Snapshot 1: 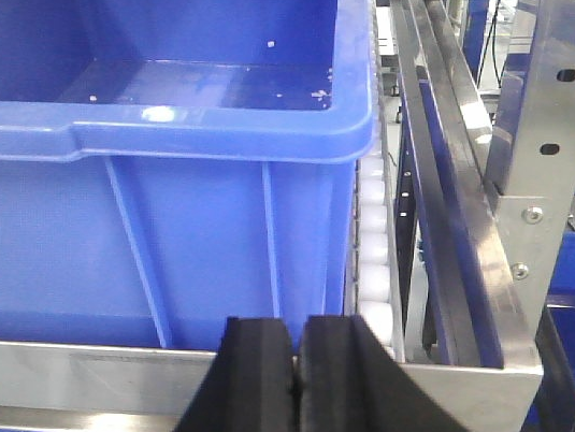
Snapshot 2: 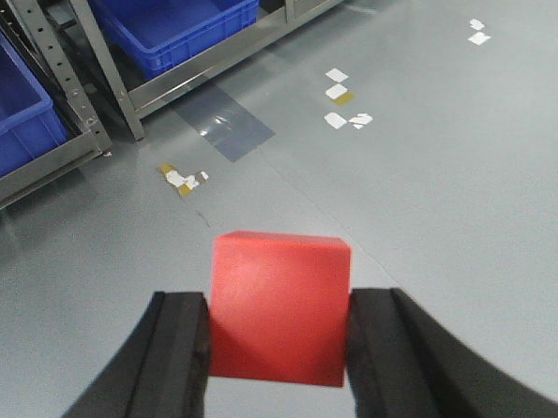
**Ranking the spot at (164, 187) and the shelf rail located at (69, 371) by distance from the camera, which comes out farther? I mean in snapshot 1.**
It would be the shelf rail located at (69, 371).

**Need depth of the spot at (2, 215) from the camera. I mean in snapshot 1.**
Estimated at 0.260 m.

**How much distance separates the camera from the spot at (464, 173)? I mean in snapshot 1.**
I'd say 0.438 m.

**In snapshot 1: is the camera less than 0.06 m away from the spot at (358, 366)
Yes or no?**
No.

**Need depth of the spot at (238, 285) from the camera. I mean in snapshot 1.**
0.283 m, roughly.

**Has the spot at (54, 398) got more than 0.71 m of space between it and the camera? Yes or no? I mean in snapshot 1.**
No.

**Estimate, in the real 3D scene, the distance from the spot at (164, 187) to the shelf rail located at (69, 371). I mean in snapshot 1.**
It comes to 0.153 m.

